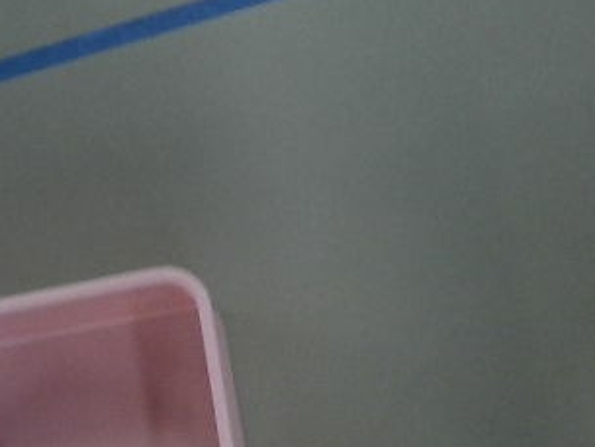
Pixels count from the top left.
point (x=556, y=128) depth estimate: 37cm.
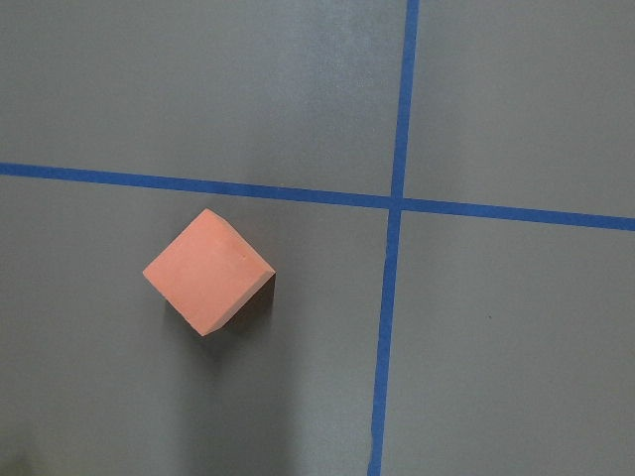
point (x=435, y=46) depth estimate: 38cm.
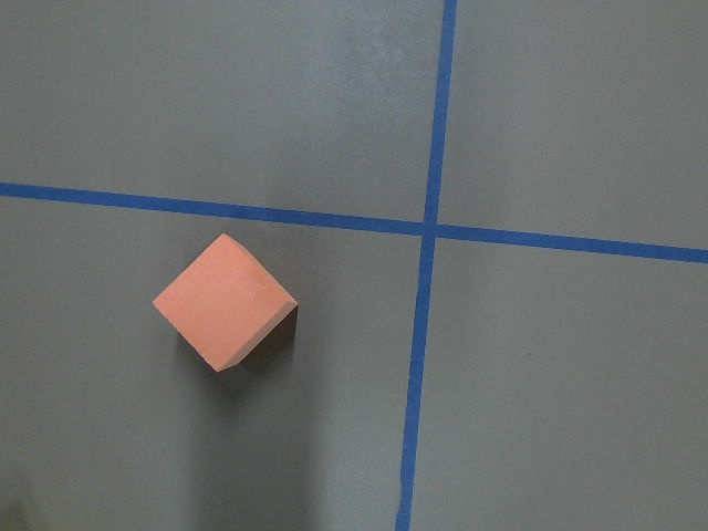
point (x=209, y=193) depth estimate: 38cm.
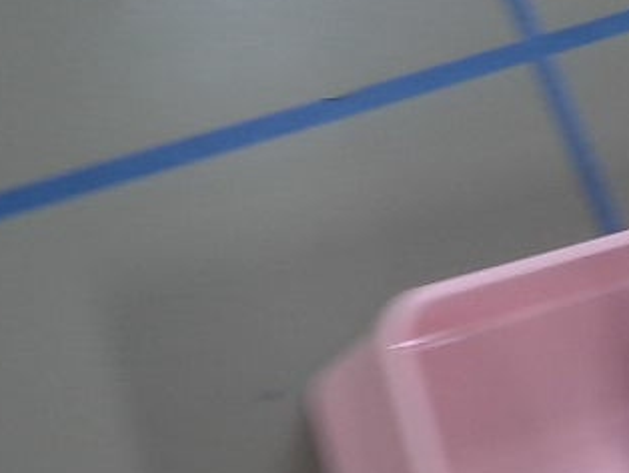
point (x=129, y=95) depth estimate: 36cm.
